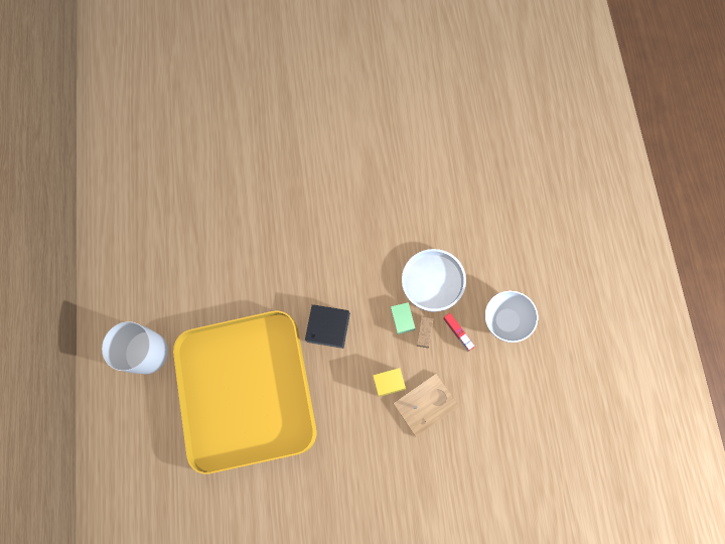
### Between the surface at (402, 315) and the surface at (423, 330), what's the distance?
0.048 m

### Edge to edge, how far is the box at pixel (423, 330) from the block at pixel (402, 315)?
0.007 m

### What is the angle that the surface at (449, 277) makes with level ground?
0 degrees

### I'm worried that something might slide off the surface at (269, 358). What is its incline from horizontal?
0 degrees

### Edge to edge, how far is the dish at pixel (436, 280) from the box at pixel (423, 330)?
0.013 m

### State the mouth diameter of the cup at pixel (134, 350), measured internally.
0.084 m

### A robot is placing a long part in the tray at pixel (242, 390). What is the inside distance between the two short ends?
0.256 m

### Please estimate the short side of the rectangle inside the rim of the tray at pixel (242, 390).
0.226 m

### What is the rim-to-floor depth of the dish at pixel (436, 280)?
0.016 m

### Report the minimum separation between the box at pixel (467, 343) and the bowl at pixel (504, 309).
0.037 m

